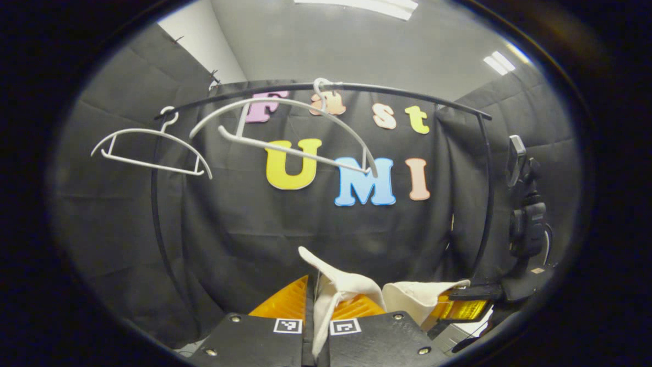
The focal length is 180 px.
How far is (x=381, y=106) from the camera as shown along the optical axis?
3.791 feet

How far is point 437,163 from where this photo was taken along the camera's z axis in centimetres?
107.6

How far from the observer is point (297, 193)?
3.148 ft

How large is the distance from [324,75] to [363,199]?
2.48 metres

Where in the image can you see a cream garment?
(343, 286)

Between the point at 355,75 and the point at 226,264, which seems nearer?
the point at 226,264

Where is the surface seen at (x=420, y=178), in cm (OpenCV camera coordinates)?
(64.0, -3.8, 107.0)

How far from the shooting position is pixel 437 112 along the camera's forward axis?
1.10m

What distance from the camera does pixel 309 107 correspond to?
0.30 metres

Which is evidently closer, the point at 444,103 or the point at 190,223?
the point at 444,103

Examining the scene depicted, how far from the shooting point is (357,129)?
110.2 centimetres

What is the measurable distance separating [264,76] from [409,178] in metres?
2.84

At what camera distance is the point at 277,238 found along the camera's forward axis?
2.850 ft

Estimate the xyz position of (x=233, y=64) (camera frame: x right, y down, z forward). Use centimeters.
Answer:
(-132.6, -202.5, 175.9)

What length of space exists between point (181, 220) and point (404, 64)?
3158mm

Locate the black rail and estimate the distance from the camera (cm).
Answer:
(394,91), 35.2 cm

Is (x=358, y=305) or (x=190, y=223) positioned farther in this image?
(x=190, y=223)

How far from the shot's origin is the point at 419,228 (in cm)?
101.0

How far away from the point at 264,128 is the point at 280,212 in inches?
25.29
